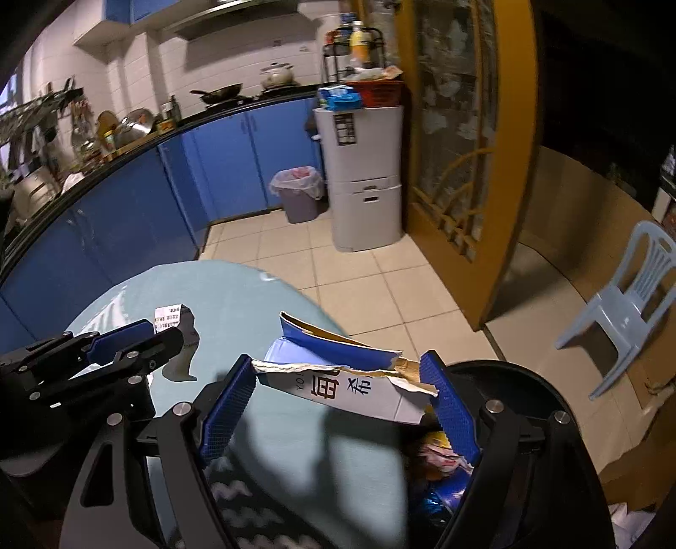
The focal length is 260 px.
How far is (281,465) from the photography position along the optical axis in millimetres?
147

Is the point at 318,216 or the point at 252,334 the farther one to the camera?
the point at 318,216

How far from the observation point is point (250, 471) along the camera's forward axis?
5.64 inches

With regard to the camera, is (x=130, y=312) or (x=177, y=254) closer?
(x=130, y=312)

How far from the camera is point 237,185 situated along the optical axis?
1549 millimetres

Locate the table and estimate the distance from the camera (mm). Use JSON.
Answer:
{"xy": [237, 296], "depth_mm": 277}

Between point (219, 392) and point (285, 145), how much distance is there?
1.661m

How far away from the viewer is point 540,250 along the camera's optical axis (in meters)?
1.106

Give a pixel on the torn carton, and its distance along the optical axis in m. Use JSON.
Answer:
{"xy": [351, 384], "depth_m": 0.102}

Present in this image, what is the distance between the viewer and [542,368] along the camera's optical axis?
67.7 centimetres

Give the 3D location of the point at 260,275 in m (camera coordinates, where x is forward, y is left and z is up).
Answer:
(0.298, 0.091, 0.013)

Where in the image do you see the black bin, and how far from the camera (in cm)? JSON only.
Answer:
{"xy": [528, 389], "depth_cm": 19.4}

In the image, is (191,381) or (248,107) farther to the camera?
(248,107)

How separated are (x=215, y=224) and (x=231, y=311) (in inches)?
68.36

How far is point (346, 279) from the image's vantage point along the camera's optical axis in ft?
3.826

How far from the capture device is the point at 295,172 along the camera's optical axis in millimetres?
1504

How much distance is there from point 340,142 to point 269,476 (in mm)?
1061

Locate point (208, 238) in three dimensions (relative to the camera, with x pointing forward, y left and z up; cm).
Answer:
(161.1, 89.7, 33.6)

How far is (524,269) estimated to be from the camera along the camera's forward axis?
1.039 m

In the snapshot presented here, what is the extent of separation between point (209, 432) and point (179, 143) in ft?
5.729
